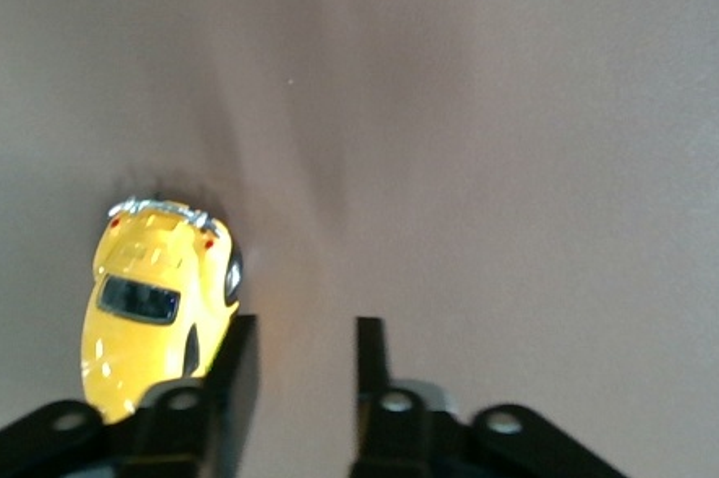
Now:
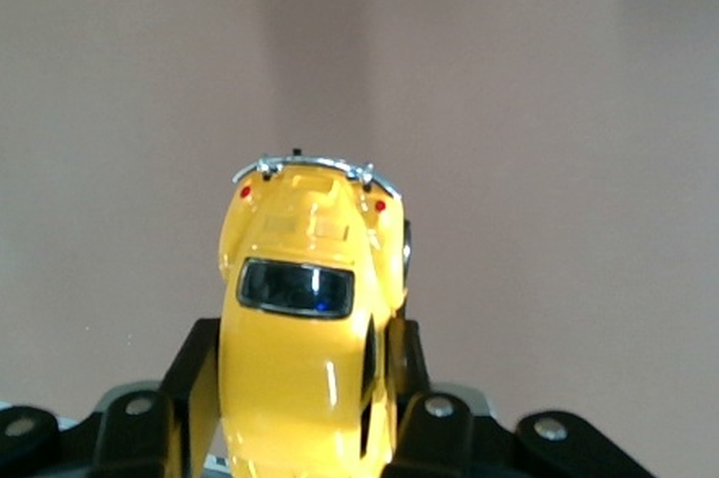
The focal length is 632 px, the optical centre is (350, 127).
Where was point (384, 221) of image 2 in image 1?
moved
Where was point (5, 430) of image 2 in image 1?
on the gripper
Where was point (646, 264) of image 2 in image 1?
out of view
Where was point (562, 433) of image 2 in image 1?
on the gripper
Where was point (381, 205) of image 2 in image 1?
moved
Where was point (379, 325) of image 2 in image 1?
moved
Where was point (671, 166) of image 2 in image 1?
out of view
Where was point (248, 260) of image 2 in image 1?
moved
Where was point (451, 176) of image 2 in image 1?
[617, 219]
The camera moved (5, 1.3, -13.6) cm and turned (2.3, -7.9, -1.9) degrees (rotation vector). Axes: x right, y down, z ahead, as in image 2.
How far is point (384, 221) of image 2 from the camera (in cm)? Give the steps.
Same point in image 1: it moved, so can't triangulate
Depth by eye ≈ 14.7 cm
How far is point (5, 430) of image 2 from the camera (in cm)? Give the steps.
Same point in image 1: it moves with the camera, so can't triangulate
Depth by eye ≈ 10.6 cm
